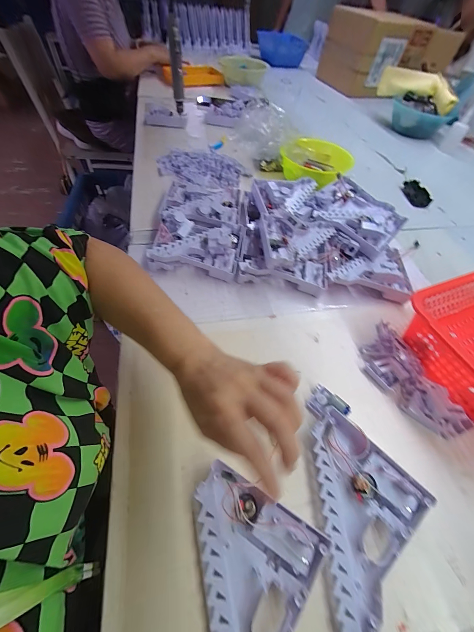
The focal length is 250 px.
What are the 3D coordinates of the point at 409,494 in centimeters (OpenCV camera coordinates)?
(19.1, 19.9, 28.2)

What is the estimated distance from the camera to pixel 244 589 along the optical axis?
0.763 ft

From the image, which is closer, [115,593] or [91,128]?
[115,593]

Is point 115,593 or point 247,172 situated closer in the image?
point 115,593

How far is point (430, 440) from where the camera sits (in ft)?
1.118

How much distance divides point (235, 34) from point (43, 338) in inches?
88.55

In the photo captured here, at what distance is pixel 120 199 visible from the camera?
3.908 ft

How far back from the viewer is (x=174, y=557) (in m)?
0.250

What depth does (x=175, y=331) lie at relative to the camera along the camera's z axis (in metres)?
0.266

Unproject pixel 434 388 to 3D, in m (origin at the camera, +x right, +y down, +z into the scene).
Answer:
(0.281, 0.103, 0.362)

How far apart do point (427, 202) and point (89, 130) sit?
1532mm

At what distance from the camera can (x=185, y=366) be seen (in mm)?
239

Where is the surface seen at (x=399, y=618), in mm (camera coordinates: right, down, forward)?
(155, 289, 242)

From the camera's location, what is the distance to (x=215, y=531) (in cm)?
25.4

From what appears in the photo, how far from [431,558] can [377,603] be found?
90mm

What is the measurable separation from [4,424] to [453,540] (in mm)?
457

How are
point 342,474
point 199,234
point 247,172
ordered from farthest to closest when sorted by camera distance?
1. point 247,172
2. point 199,234
3. point 342,474

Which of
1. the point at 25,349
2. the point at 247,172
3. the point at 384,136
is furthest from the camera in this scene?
the point at 384,136

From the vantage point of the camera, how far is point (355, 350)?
41.2 cm

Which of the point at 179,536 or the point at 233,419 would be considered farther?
the point at 179,536

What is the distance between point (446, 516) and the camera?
294 mm

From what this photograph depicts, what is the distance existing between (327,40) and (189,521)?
189.1 centimetres

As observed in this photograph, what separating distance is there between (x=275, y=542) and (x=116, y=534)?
0.525ft
